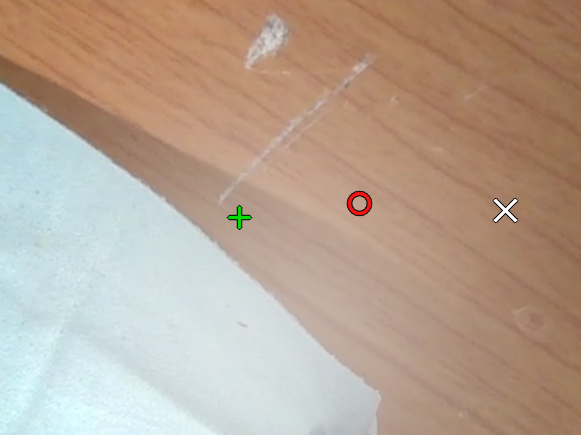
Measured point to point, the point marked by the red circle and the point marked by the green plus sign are 1.8 centimeters apart.
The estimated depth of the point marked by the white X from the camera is 9.2 centimeters.
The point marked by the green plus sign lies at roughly 9.8 centimeters from the camera.
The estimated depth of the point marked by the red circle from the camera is 9.5 centimeters.
